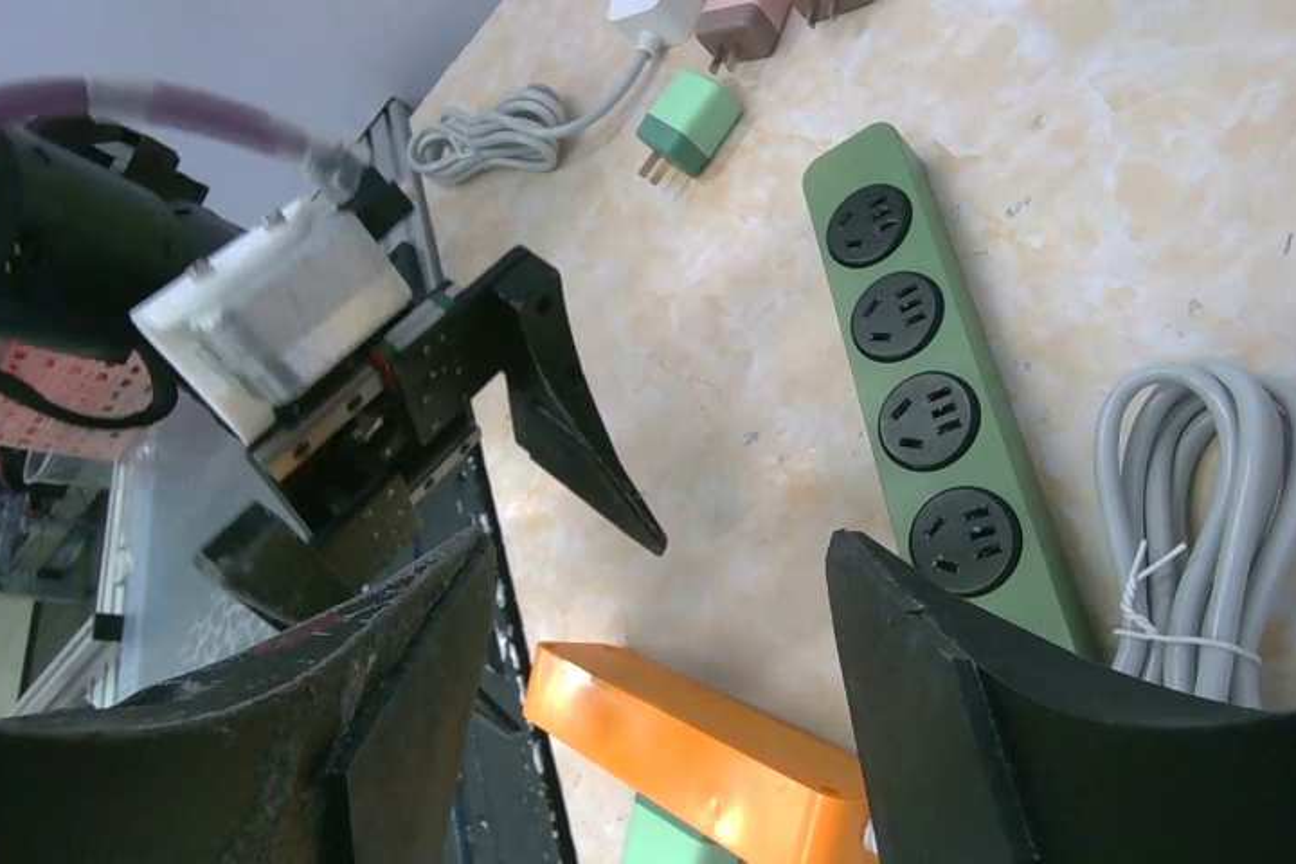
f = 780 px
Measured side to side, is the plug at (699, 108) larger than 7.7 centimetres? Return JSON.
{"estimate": false}
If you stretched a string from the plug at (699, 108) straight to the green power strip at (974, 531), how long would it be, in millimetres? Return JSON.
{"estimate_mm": 271}
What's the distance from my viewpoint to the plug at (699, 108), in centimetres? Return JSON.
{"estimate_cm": 40.8}
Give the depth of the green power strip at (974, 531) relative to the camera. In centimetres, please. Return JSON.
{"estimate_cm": 25.1}
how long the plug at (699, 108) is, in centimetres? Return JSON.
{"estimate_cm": 6.4}
